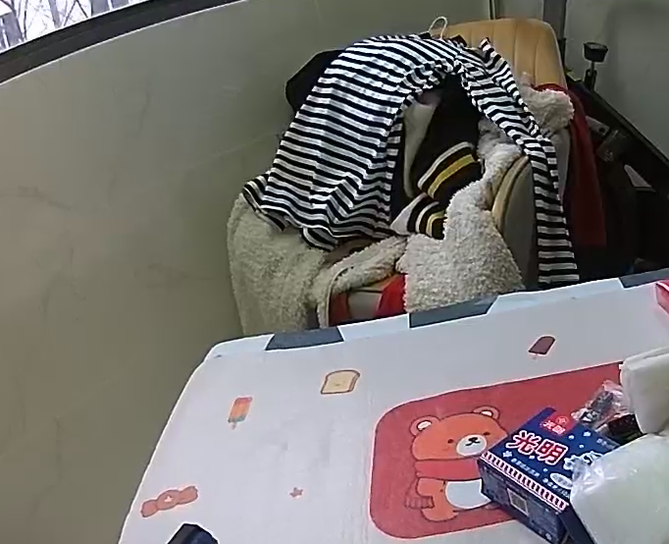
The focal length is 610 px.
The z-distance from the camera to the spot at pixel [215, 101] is 47.1 in.
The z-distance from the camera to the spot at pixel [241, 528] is 18.9 in.
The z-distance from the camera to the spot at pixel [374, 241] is 41.7 in.
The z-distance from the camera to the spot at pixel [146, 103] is 43.8 in.
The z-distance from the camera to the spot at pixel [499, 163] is 34.0 in.
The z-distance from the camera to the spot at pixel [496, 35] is 44.6 in.
